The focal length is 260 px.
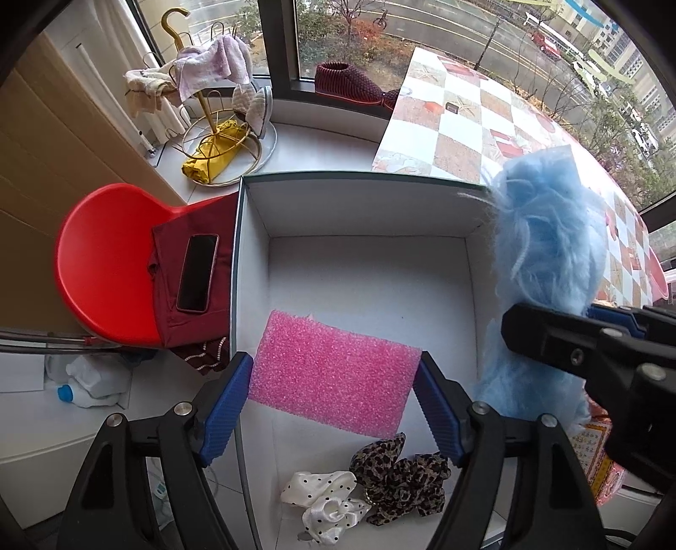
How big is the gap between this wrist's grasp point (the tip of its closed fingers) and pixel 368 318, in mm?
101

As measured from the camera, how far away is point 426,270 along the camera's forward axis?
0.236 metres

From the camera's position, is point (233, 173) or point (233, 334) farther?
point (233, 173)

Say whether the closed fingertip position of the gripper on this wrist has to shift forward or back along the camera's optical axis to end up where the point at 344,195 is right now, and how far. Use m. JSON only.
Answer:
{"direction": "forward", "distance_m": 0.037}

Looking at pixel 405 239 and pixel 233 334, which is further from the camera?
pixel 405 239

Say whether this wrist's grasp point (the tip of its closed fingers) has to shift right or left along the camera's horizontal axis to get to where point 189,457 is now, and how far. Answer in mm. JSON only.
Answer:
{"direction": "left", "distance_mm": 39}

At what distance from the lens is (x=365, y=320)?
225 mm

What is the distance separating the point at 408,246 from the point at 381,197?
0.082 m

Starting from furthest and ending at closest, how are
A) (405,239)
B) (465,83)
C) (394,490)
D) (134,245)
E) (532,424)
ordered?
(134,245)
(465,83)
(405,239)
(394,490)
(532,424)

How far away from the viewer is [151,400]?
2.315 ft

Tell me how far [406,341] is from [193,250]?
45.6cm

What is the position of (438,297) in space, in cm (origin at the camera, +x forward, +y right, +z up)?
(23.2, 10.1, -0.8)

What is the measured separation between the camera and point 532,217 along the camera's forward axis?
0.071 m

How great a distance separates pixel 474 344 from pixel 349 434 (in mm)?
148

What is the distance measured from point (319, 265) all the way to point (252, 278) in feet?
0.262

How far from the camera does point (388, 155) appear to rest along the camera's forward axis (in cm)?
26.3

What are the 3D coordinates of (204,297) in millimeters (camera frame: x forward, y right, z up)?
(461, -245, -16)

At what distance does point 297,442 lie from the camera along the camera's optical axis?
7.88 inches

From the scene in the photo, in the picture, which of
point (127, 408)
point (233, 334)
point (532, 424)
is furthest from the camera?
point (127, 408)

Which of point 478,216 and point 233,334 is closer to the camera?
point 233,334

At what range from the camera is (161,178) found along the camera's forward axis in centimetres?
60.1

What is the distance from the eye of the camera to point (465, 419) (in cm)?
6.7

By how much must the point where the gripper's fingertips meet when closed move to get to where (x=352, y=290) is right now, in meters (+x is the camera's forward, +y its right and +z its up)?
(0.099, 0.019, 0.033)

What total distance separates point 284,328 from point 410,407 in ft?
0.537

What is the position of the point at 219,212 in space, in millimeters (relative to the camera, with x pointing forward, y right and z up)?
(498, -236, 163)

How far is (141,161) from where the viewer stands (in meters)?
0.493

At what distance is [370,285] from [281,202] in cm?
10.8
